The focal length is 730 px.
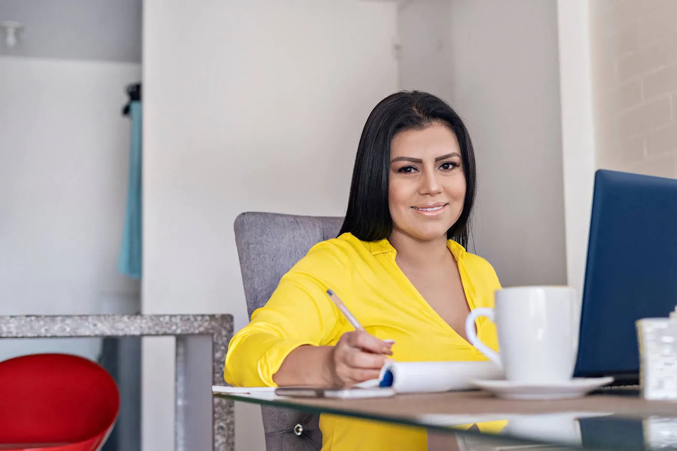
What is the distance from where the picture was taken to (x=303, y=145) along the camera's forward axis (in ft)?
11.2

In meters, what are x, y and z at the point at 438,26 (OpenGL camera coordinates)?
(0.46, 0.92, -3.36)

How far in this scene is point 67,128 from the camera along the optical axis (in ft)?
15.0

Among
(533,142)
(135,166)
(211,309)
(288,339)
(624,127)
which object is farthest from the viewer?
(135,166)

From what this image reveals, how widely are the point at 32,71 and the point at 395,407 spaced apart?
4547 millimetres

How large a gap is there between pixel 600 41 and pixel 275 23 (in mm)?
1663

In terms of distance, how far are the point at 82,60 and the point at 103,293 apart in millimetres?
1477

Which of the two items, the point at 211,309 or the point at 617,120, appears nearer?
the point at 617,120

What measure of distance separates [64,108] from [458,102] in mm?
2642

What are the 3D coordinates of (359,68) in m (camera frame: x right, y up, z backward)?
(0.10, 0.76, -3.55)

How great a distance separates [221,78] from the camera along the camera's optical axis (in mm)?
3352

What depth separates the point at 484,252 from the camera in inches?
114

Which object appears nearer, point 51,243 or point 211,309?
point 211,309

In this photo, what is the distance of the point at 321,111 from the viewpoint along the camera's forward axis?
3461 mm

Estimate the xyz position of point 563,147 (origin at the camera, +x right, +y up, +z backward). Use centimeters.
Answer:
(72, 25, -232)

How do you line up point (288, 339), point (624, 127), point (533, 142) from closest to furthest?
point (288, 339) → point (624, 127) → point (533, 142)

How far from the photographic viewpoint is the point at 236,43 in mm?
3391

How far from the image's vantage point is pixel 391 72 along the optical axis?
11.8ft

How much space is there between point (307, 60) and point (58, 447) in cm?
228

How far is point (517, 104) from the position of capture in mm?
2686

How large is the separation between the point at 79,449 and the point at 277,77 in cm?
212

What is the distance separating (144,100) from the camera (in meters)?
3.23

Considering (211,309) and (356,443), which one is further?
(211,309)
